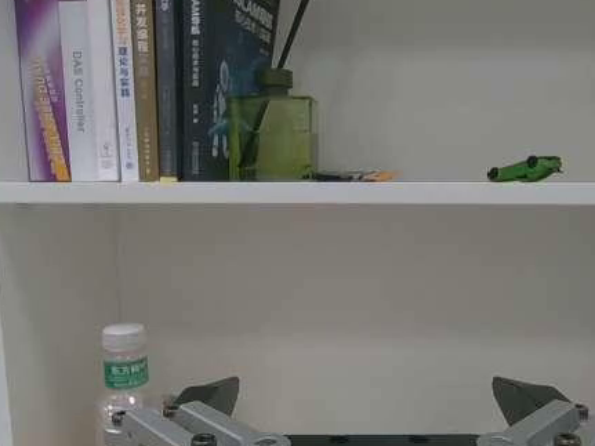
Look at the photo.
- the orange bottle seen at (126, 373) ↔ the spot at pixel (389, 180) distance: 33 cm
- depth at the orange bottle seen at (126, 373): 54 cm
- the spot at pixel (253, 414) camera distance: 75 cm
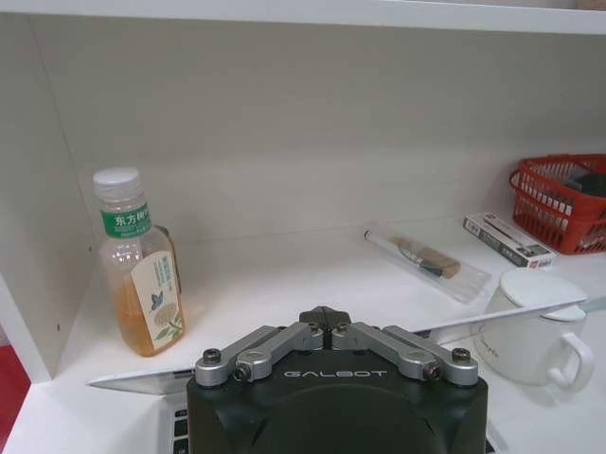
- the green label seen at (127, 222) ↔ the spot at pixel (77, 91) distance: 23 cm
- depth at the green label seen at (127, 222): 31 cm
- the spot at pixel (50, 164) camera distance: 40 cm
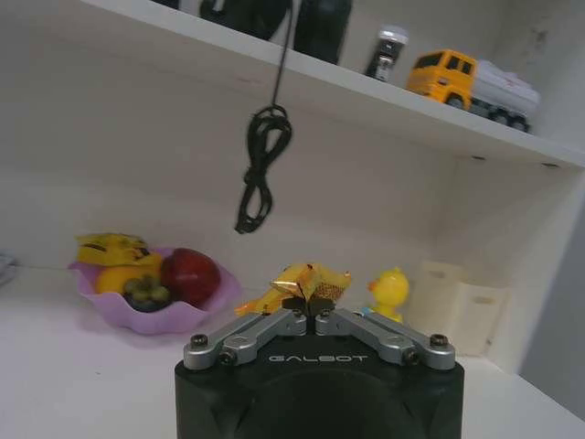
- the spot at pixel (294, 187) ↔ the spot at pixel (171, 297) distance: 29 cm
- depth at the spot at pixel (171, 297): 45 cm
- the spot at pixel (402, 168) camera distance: 68 cm
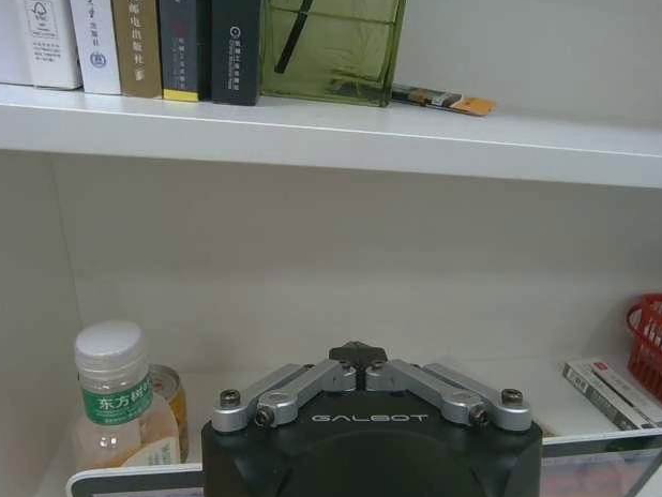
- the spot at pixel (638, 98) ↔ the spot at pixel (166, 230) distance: 53 cm
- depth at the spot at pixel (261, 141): 21 cm
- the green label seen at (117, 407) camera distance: 26 cm
